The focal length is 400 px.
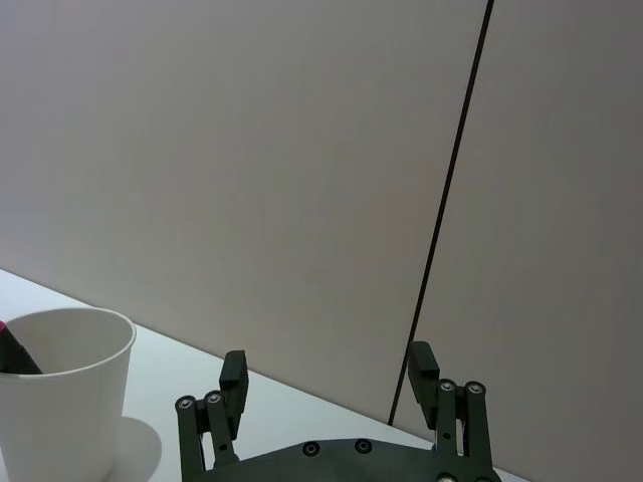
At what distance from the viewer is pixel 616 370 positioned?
1.010 ft

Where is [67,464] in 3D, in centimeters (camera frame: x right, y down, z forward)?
(-16.8, 15.0, 26.3)

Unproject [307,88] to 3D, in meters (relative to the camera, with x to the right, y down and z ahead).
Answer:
(-0.010, -0.137, 0.354)

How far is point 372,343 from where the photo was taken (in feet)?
1.278

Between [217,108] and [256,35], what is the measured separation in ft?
0.262

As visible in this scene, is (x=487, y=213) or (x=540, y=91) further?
(x=487, y=213)

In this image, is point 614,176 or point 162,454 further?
point 162,454

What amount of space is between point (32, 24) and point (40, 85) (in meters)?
0.067

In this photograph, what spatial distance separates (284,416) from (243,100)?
0.317 metres

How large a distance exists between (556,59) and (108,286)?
55.0 cm

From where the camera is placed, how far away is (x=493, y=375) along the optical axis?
0.348 meters

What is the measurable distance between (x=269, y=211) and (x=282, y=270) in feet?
0.207

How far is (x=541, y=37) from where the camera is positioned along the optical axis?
276 mm

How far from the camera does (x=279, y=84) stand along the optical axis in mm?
364

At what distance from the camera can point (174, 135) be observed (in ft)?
1.398

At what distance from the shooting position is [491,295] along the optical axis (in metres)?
0.332

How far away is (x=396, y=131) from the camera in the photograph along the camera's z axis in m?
0.332

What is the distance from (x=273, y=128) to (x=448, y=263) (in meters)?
0.204

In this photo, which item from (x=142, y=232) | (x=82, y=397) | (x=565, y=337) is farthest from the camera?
(x=142, y=232)

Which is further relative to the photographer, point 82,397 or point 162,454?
point 162,454

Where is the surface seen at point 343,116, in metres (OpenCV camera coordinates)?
(0.021, -0.110, 0.348)

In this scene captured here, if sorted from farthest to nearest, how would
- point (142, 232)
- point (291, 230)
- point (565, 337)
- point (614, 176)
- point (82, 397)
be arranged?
point (142, 232), point (291, 230), point (565, 337), point (614, 176), point (82, 397)

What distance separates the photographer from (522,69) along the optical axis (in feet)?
0.934
